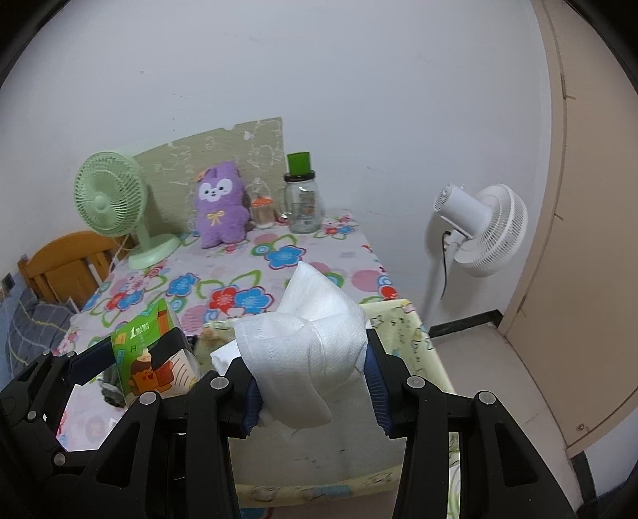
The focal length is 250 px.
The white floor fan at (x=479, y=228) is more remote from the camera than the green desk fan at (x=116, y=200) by 170 mm.
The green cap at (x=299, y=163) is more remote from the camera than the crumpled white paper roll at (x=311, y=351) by 402 mm.
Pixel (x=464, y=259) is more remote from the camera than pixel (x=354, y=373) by 503 mm.
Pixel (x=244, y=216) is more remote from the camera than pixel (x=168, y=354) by 462 mm.
